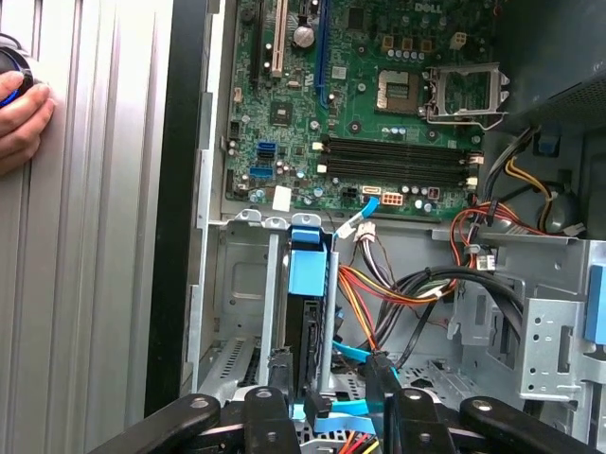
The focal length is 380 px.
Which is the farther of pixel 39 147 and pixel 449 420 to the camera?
pixel 39 147

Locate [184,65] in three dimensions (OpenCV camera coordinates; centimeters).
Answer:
(-6.5, -9.1, 20.4)

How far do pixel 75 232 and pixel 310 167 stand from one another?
250 mm

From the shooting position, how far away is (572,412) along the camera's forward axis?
0.228 metres

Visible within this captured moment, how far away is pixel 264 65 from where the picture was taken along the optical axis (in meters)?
0.360

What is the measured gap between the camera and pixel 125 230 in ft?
1.258

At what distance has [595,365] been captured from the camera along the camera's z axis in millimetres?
222

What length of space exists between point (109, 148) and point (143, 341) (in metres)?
0.202

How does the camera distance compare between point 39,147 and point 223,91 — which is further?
point 39,147

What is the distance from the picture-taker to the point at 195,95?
205 mm

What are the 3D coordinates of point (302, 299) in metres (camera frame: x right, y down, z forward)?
(0.000, 0.042, 0.231)

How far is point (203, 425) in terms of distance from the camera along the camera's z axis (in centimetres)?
9.3

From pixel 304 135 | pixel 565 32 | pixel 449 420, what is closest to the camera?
pixel 449 420

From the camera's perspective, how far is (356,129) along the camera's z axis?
36.7cm

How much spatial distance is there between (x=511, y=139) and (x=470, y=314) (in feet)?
0.618

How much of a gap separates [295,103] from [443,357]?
30.1cm

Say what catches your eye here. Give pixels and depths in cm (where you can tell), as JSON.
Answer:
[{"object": "loose cables", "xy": [388, 284]}, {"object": "disk", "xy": [309, 332], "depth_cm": 23.1}, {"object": "motherboard", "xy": [378, 94], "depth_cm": 36.8}]

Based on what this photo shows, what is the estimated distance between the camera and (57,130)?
381mm
